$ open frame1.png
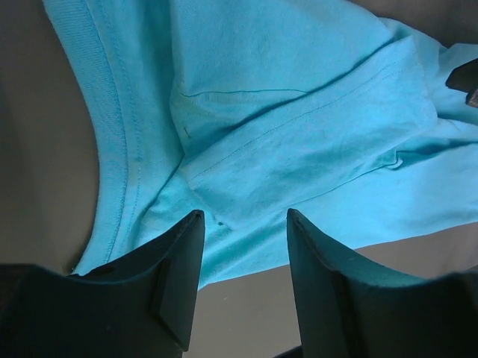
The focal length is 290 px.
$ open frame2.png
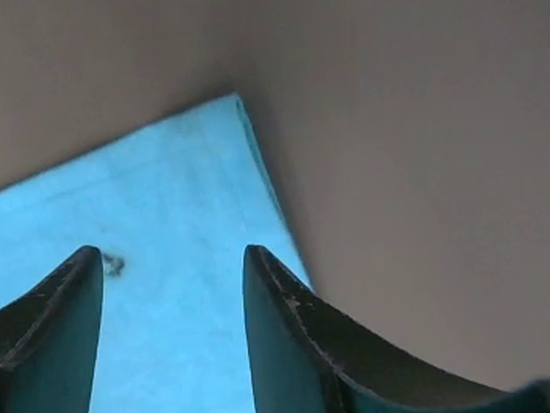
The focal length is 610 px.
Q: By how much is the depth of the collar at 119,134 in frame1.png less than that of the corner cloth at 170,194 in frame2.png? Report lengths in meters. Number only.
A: 0.050
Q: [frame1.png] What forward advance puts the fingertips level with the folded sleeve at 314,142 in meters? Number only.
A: 0.067
